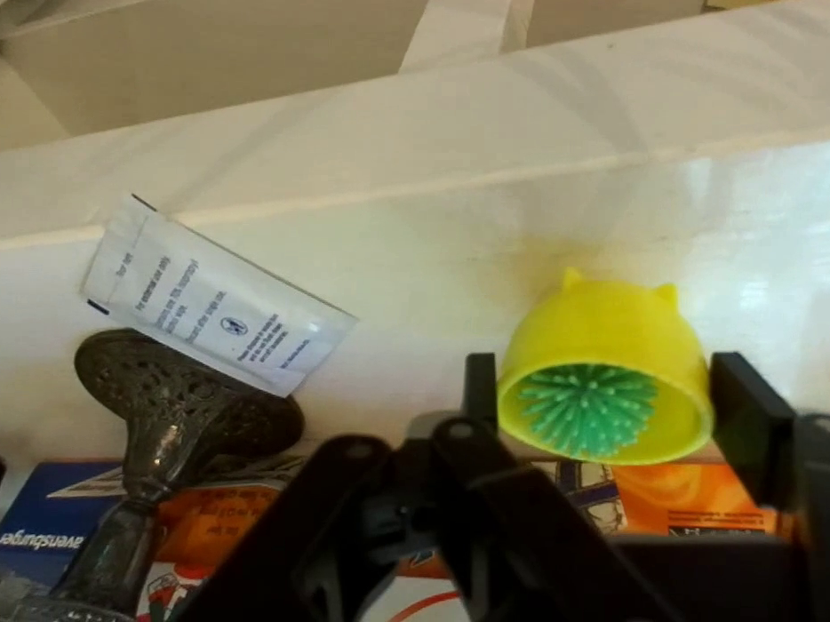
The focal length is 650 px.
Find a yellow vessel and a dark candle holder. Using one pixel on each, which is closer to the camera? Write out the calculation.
Yellow vessel: pixel (608, 324), depth ≈ 14.9 cm
Dark candle holder: pixel (142, 480), depth ≈ 23.8 cm
Depths: 14.9 < 23.8
Closer: yellow vessel
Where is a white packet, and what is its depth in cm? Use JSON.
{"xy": [217, 292], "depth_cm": 20.9}
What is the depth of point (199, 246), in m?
0.20
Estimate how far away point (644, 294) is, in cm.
15.9
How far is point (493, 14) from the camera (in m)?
0.26
